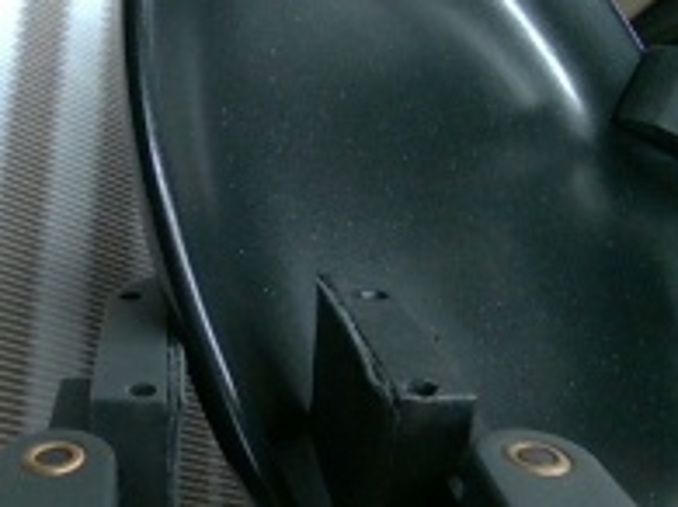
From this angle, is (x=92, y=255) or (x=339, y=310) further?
(x=92, y=255)

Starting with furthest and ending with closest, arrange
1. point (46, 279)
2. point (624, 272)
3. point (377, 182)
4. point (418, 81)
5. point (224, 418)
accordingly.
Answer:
point (624, 272) → point (418, 81) → point (377, 182) → point (46, 279) → point (224, 418)

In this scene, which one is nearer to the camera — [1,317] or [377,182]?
[1,317]

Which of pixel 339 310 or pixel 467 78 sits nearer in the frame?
pixel 339 310

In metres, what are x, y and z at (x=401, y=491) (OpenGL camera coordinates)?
(0.006, -0.025, -0.080)

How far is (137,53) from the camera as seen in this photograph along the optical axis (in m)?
0.092

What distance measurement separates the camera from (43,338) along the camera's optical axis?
5.52 inches

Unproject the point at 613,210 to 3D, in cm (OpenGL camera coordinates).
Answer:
(7.7, 1.2, -24.0)

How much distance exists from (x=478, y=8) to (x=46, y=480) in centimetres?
19.6

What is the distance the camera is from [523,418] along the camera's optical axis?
184 mm

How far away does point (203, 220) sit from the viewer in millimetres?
116

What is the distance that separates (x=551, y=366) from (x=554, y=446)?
12.4 centimetres

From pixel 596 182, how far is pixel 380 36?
8.3cm

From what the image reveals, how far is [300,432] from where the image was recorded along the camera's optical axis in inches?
4.36

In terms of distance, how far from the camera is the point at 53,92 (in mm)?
168

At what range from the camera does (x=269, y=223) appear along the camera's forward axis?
14.2cm

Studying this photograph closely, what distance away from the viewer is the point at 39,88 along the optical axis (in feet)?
0.542

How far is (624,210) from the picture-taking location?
9.49 inches

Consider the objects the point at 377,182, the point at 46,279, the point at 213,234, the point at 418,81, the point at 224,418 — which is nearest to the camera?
the point at 224,418

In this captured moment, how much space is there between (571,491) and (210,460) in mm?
105

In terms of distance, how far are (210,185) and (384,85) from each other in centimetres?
8.2

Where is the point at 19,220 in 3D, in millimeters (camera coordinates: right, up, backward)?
(-65, 7, -146)

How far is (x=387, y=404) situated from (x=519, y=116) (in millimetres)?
167
